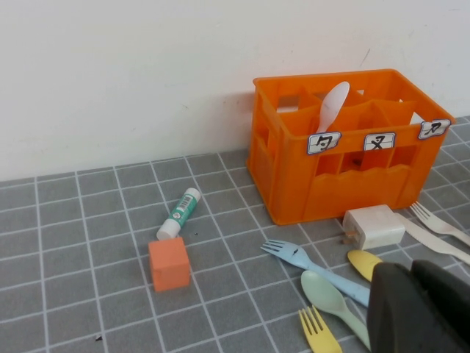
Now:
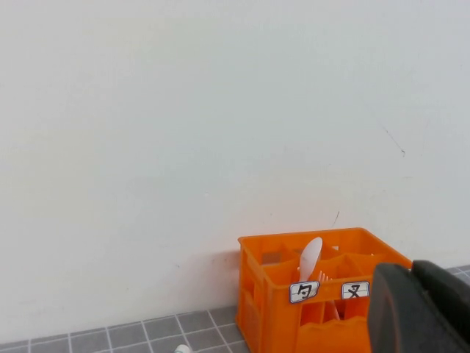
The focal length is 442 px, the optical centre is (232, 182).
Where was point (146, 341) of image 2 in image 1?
[155, 182]
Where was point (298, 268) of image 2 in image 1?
[318, 116]
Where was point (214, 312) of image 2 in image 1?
[225, 155]
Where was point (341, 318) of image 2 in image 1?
[360, 169]
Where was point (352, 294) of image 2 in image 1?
[375, 146]
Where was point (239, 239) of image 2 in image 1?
[254, 80]
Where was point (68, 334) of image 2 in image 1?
[75, 173]
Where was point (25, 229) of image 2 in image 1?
[12, 60]
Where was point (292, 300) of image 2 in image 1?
[310, 151]
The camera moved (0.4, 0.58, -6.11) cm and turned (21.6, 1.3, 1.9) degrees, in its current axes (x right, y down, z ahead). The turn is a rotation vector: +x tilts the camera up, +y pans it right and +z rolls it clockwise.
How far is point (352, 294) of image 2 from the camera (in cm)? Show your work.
Same point in image 1: (375, 146)
Lens distortion: small
With the camera's turn undone = (375, 146) rotated by (-21.6, -1.3, -1.9) degrees = (371, 311)
Parallax in x = 371 − 352 = 19 px
Pixels from centre = 371 − 232 = 139 px
Depth = (focal length × move right − pixels from centre × move ahead) ÷ parallax = (442 × 0.4 − 139 × (-6.11)) ÷ 19 = (176.8 − (-849.29)) ÷ 19 = 1026.09 ÷ 19 = 54.0 cm
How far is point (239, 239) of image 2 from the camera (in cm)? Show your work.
Same point in image 1: (254, 80)
Lens distortion: small
With the camera's turn undone = (254, 80) rotated by (-21.6, -1.3, -1.9) degrees = (243, 248)
Parallax in y = 248 − 239 = 9 px, too small to triangulate
Estimated depth ≈ 64.3 cm
